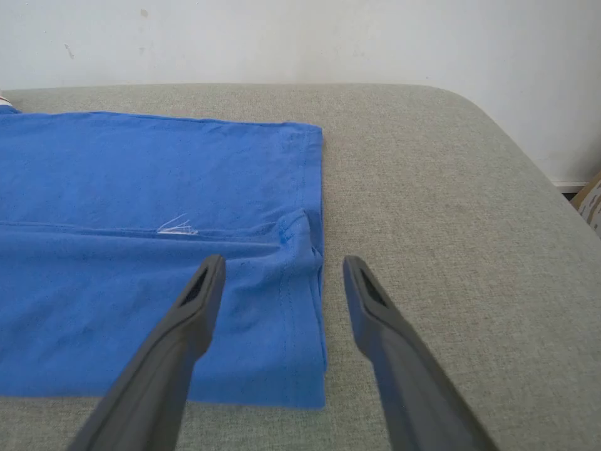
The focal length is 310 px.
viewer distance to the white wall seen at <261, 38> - 17.8 inches
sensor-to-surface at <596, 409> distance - 6.6 inches
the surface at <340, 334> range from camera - 6.8 inches
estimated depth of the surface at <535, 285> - 8.4 inches
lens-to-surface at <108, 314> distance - 6.4 inches
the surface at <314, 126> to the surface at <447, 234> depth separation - 2.1 inches
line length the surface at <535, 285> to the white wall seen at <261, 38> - 17.9 inches
